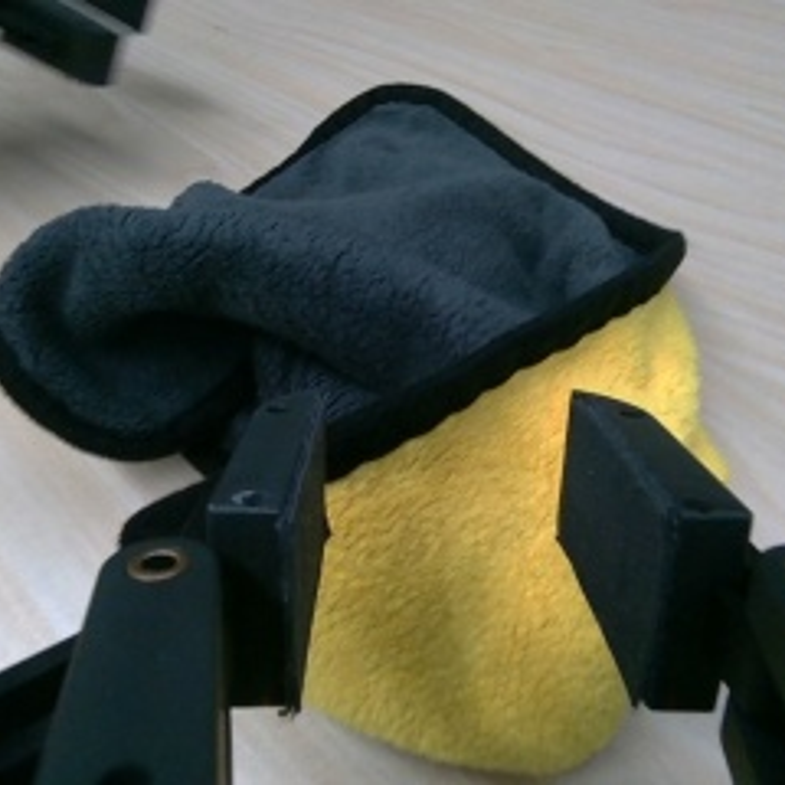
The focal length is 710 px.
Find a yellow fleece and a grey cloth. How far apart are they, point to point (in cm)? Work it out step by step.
Yellow fleece: pixel (459, 659), depth ≈ 13.8 cm
Grey cloth: pixel (331, 282), depth ≈ 16.1 cm
Gap across the image ≈ 8.1 cm
Depth gap = 16.1 − 13.8 = 2.3 cm
Distance = √(gap across the image² + depth gap²) = √(8.1² + 2.3²) = 8.4 cm
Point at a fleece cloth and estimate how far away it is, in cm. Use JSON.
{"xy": [413, 273], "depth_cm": 16.3}
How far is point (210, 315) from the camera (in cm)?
18.1
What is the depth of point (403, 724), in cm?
14.1
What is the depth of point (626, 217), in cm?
21.8
